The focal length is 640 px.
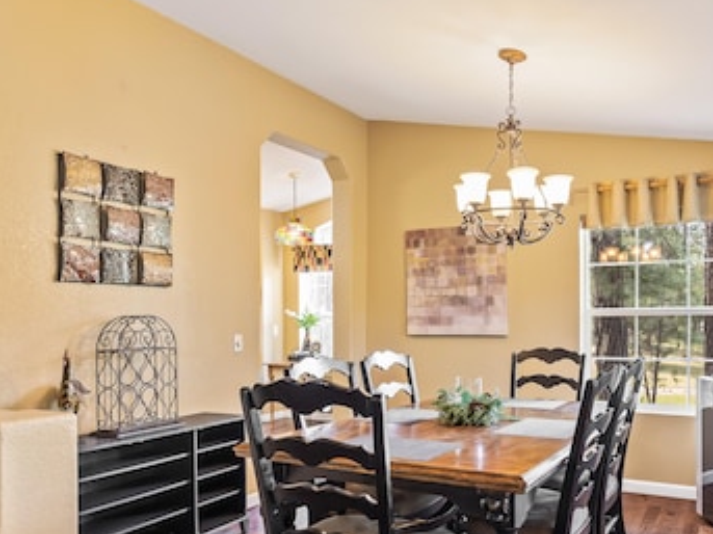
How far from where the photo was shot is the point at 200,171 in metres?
3.97

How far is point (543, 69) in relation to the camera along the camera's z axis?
3.38m

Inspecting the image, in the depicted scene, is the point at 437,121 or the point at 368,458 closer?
the point at 368,458

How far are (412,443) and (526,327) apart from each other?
2383mm

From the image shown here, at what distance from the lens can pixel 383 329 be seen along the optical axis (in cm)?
509

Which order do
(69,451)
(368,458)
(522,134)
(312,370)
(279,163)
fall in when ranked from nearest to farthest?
(368,458), (69,451), (312,370), (522,134), (279,163)

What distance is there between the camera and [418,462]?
2.09 meters

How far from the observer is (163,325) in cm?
369

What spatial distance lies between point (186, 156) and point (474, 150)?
6.71 ft

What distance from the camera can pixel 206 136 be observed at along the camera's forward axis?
4012mm

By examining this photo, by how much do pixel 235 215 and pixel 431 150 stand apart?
1.64 metres

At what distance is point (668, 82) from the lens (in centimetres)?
320

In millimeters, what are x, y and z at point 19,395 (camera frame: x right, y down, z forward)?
(-1435, 575, 3039)

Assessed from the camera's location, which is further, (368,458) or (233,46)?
(233,46)

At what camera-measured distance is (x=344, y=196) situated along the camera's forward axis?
517 cm

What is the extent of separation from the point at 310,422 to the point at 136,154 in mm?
1657

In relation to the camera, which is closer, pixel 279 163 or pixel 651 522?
pixel 651 522

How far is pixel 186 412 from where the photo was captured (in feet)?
12.4

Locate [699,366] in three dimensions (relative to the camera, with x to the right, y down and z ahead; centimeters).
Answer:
(234, 67, 405)

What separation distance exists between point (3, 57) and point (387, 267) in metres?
2.80

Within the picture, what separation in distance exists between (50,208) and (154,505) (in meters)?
1.53

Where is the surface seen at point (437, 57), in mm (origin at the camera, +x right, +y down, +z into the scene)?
(452, -1114, 3527)

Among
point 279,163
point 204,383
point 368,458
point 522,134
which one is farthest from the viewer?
point 279,163
